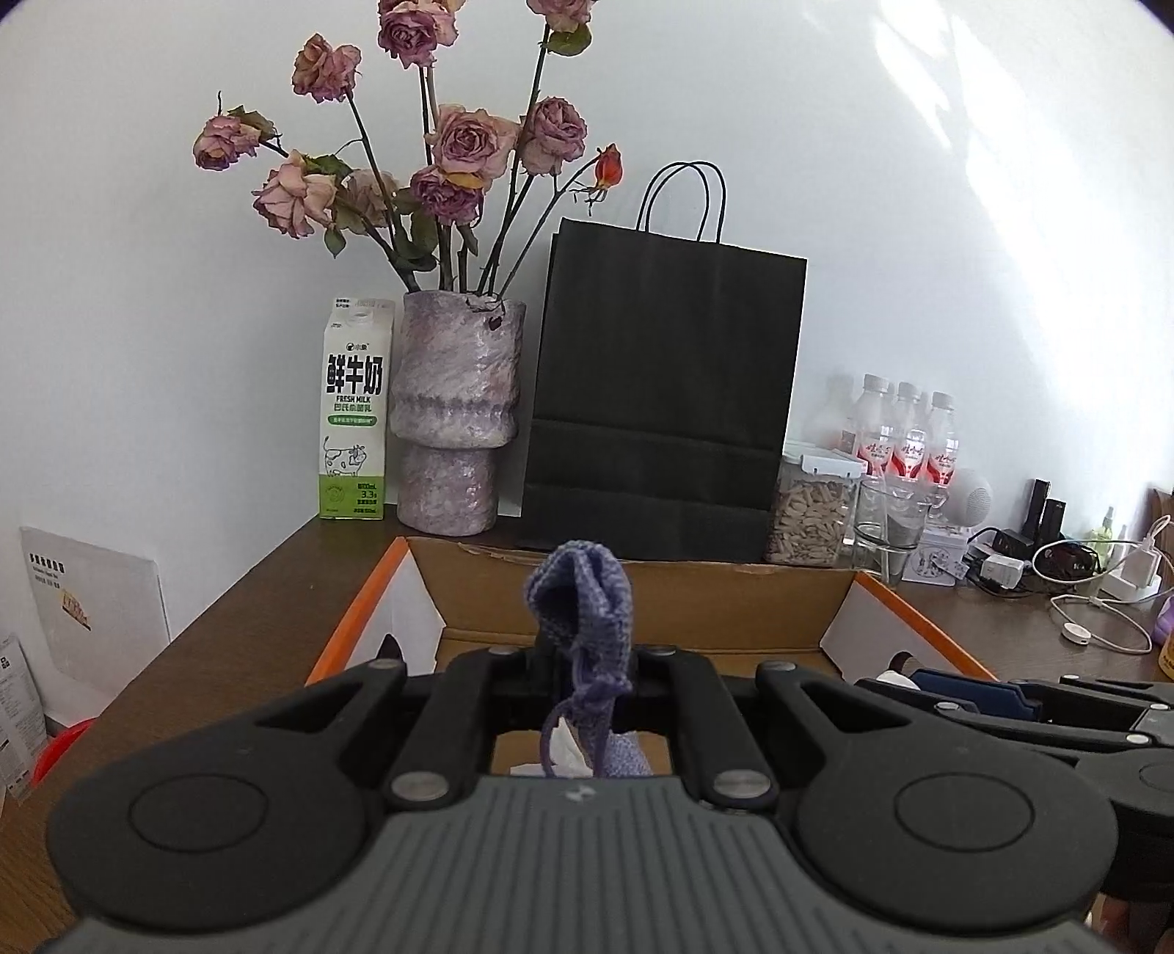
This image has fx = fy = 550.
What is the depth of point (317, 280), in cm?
58.0
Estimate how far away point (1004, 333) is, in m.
0.628
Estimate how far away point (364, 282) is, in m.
0.585
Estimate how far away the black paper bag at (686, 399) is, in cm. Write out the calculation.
Real size ≈ 25.1 cm
Edges: (536, 381), (787, 411)
Apparent size = √((787 − 536)² + (411 − 381)²) = 253 px
Distance from the camera = focal length × real size / apparent size = 550 × 25.1 / 253 = 54.6 cm
